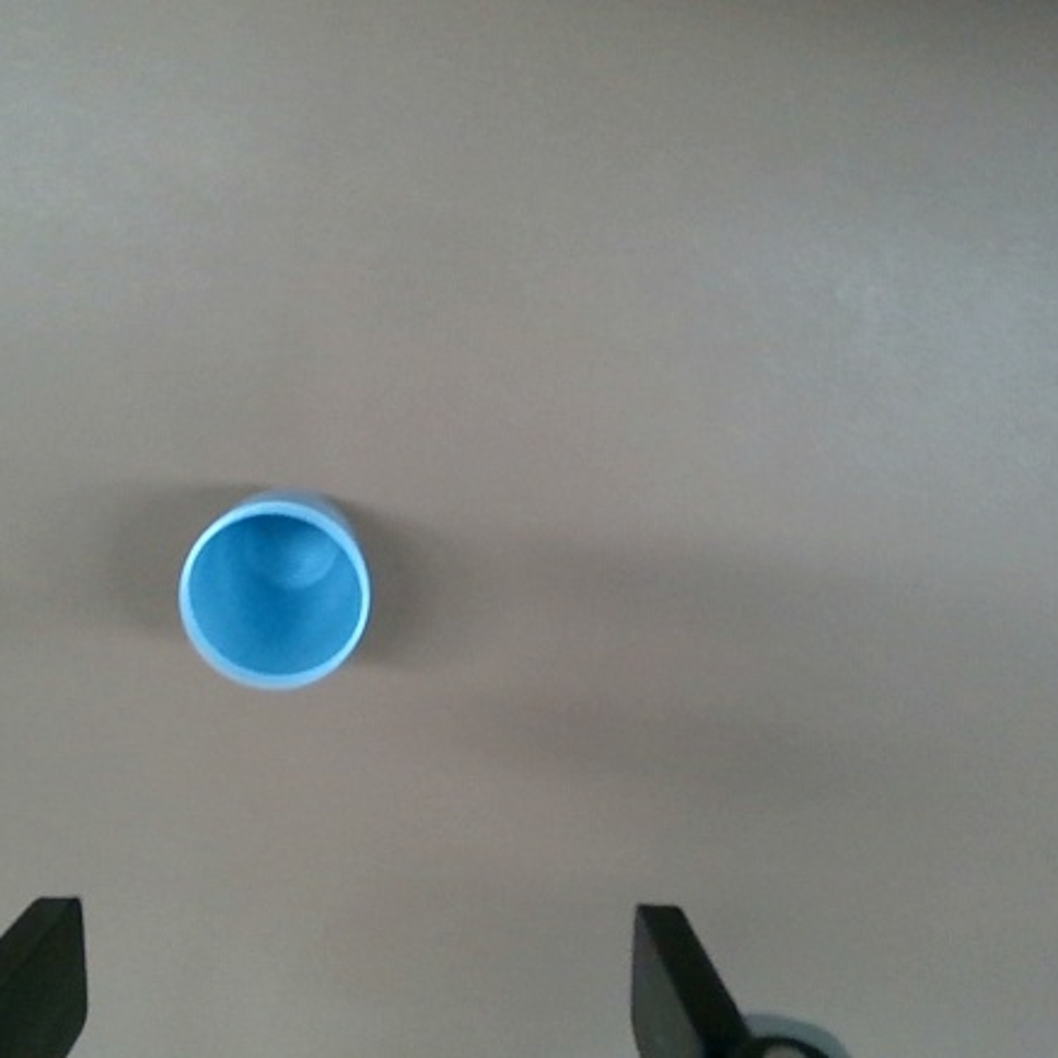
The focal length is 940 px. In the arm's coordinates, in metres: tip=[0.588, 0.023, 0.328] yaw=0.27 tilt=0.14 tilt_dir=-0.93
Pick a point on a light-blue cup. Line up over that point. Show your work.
Light-blue cup: at (274, 578)
Spot straight below the gripper: (369, 544)
Offset right in the picture ≈ -0.050 m
Offset up in the picture ≈ -0.017 m
Picture right, in the arm's axes = (cos(yaw), sin(yaw)) = (cos(0.27), sin(0.27)) = (0.964, 0.267)
Picture up, in the arm's axes = (-sin(yaw), cos(yaw)) = (-0.267, 0.964)
Move = offset right × picture right + offset up × picture up = -0.050 × (0.964, 0.267) + (-0.017) × (-0.267, 0.964) = (-0.044, -0.030) m
Goal = tip + move = (0.588, 0.023) + (-0.044, -0.030) = (0.544, -0.007) m
Distance to move = √((-0.044)² + (-0.030)²) = 0.053 m
Already lined up (within 0.02 m)? 0.053 ≥ 0.02, so no
